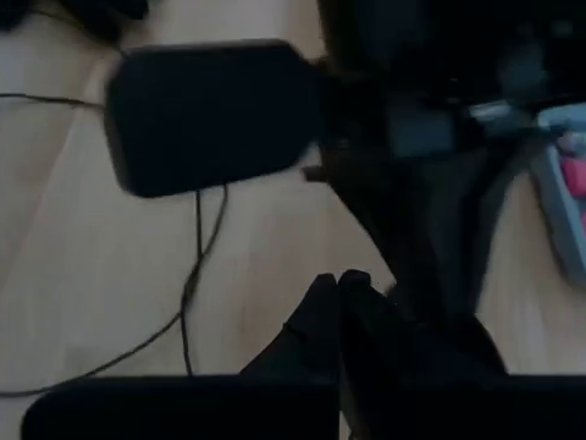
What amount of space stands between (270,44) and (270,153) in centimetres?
2.2

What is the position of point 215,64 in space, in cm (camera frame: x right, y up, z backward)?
(-1.4, 2.8, -7.3)

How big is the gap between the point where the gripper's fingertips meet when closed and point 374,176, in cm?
3.3

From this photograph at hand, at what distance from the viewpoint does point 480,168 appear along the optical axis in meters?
0.119

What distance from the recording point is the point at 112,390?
0.117ft

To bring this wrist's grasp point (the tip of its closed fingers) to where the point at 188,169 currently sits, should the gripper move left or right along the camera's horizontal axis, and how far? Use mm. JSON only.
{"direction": "left", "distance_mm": 31}

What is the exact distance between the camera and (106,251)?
23.0 centimetres

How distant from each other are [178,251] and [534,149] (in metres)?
0.184

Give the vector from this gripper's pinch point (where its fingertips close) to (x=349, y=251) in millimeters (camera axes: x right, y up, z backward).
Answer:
(21, 0, -130)

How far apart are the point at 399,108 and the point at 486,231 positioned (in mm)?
56

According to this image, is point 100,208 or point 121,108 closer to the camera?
point 121,108

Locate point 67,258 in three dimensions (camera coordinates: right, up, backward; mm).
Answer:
(-127, -22, -226)

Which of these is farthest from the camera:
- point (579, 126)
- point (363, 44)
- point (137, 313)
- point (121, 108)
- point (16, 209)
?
point (579, 126)

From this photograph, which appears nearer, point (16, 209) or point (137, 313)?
point (137, 313)

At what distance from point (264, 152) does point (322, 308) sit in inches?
1.32

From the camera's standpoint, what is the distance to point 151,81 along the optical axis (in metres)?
0.069

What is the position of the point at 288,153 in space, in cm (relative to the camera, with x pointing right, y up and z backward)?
(-0.1, 1.3, -7.8)

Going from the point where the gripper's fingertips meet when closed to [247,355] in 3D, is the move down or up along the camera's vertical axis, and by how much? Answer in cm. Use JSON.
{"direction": "down", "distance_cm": 5.2}

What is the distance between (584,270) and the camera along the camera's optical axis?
0.217 m

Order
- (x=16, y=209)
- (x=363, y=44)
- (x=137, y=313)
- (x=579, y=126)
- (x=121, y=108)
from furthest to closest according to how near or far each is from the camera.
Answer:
(x=579, y=126)
(x=16, y=209)
(x=137, y=313)
(x=363, y=44)
(x=121, y=108)

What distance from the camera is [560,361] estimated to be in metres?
0.218

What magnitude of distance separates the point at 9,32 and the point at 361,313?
345mm

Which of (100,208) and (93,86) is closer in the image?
(100,208)

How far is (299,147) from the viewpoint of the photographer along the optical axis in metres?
0.079

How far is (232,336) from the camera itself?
0.702 ft

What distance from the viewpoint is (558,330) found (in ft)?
0.740

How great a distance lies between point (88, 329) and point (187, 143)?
181mm
